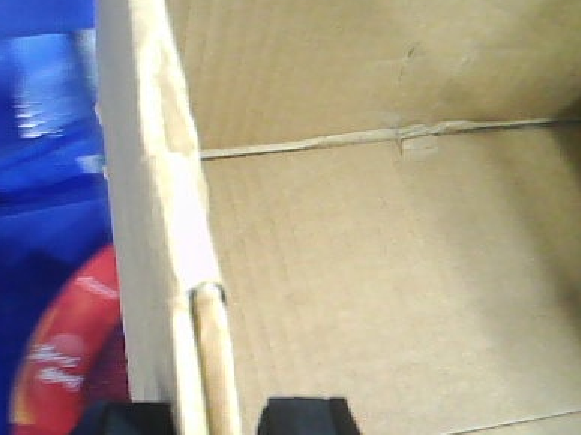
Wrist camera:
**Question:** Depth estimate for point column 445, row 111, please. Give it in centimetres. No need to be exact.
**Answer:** 37 centimetres

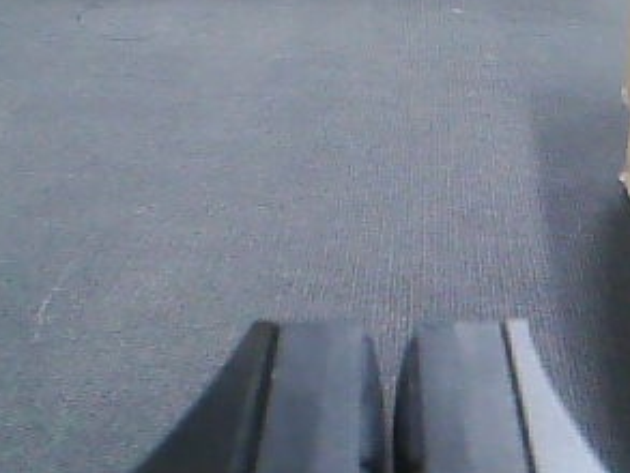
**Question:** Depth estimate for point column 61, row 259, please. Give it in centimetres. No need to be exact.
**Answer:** 46 centimetres

